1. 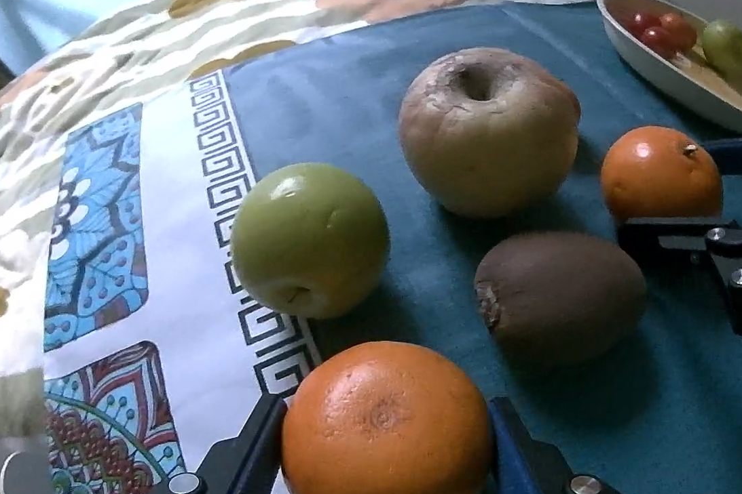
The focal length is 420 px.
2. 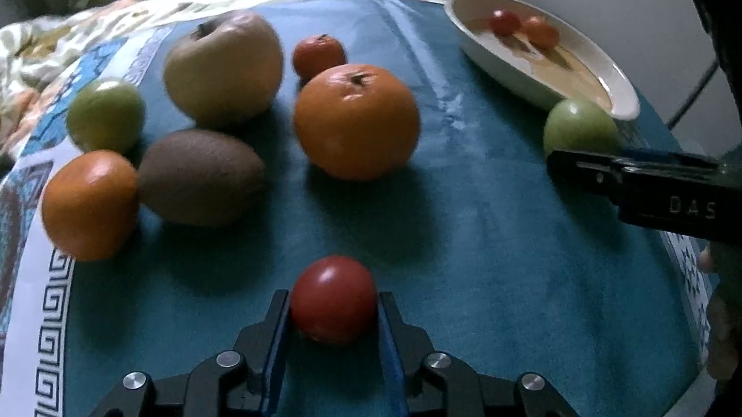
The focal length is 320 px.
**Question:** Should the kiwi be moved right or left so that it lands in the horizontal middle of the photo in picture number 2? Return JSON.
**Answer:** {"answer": "right"}

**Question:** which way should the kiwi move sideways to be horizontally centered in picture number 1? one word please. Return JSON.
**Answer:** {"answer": "left"}

